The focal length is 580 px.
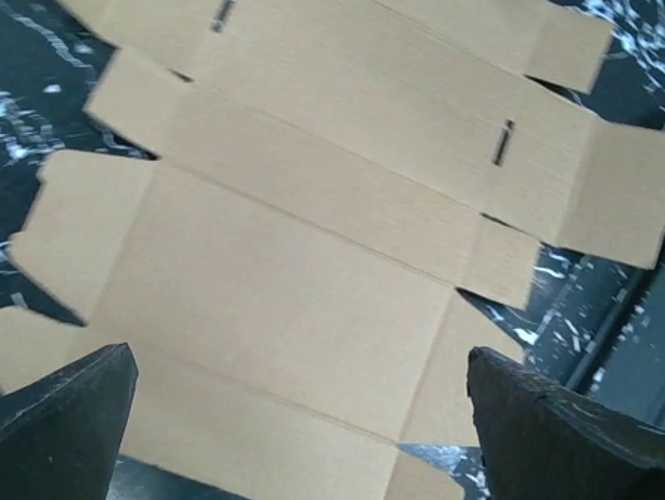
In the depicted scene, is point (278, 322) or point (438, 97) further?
point (438, 97)

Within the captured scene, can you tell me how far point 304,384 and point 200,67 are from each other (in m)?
0.177

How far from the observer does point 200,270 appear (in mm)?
294

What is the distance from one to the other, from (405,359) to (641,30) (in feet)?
0.880

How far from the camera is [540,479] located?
10.0cm

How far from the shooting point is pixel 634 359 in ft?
1.142

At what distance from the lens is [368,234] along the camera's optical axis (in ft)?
1.049

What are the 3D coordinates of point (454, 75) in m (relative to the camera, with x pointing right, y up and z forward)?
(0.071, 0.102, 0.349)

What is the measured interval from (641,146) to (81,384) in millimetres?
353

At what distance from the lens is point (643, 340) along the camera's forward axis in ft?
1.155

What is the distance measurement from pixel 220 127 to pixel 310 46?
0.070 metres

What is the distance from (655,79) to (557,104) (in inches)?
3.06

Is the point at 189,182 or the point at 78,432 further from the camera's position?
the point at 189,182

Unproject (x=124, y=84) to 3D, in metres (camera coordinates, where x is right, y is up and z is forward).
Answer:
(-0.107, 0.085, 0.297)

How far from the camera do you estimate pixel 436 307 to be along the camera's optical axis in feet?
1.056

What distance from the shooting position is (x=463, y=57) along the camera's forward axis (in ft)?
1.158

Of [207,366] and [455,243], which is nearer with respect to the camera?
[207,366]

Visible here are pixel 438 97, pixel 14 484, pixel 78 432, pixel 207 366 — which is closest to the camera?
pixel 14 484

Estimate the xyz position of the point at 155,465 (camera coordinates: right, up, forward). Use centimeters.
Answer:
(-8.7, -10.5, 27.4)

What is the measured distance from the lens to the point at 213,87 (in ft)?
1.028

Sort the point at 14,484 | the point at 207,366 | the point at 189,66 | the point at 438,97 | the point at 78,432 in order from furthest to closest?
the point at 438,97 → the point at 189,66 → the point at 207,366 → the point at 78,432 → the point at 14,484

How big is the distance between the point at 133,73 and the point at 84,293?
0.116 metres

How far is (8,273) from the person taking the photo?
27.4 cm
